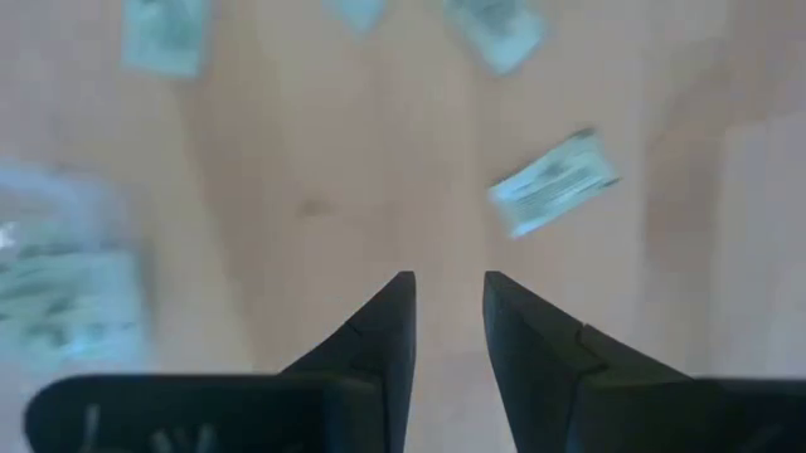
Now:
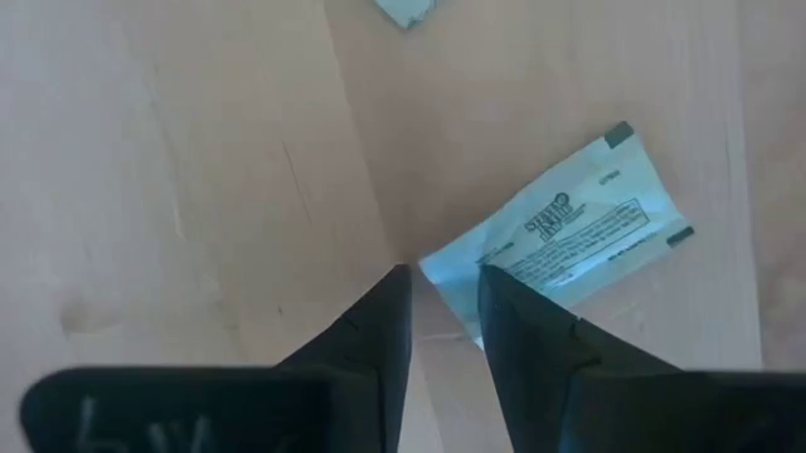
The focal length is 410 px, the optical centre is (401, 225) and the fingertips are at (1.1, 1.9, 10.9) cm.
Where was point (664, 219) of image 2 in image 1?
[602, 175]
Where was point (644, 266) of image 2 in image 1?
[591, 197]
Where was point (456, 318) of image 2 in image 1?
[500, 219]
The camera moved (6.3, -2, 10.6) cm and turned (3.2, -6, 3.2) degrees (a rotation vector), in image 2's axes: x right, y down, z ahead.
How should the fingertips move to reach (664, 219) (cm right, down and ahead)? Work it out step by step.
In image 1: (602, 175)
Lens distortion: small
Without the rotation = (602, 175) rotated by (-3.2, 6, -3.2) degrees = (654, 183)
Shift in y = 183 - 219 = -36 px
Pixels from centre = 183 - 225 = -42 px
Depth = (focal length * move down - pixels from centre * move ahead) / shift = (410 * (-2) - (-42) * 10.6) / (-36) = (-820 - (-445.2)) / (-36) = -374.8 / (-36) = 10.4 cm
Right of the camera = (x - centre x) * depth / focal length = (664 - 401) * 10.4 / 410 = 6.7 cm
Down from the camera = (y - centre y) * depth / focal length = (219 - 225) * 10.4 / 410 = -0.2 cm
Offset = (right, down, depth) - fingertips = (6.7, -0.2, 10.4) - (1.1, 1.9, 10.9) = (5.6, -2.1, -0.5) cm
Between the fingers? no
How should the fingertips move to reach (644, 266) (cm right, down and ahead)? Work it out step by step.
In image 1: (591, 197)
Lens distortion: small
Without the rotation = (591, 197) rotated by (-3.2, 6, -3.2) degrees = (644, 207)
Shift in y = 207 - 266 = -59 px
Pixels from centre = 207 - 225 = -18 px
Depth = (focal length * move down - pixels from centre * move ahead) / shift = (410 * (-2) - (-18) * 10.6) / (-59) = (-820 - (-190.8)) / (-59) = -629.2 / (-59) = 10.7 cm
Right of the camera = (x - centre x) * depth / focal length = (644 - 401) * 10.7 / 410 = 6.3 cm
Down from the camera = (y - centre y) * depth / focal length = (266 - 225) * 10.7 / 410 = 1.1 cm
Offset = (right, down, depth) - fingertips = (6.3, 1.1, 10.7) - (1.1, 1.9, 10.9) = (5.2, -0.8, -0.2) cm
Between the fingers? no
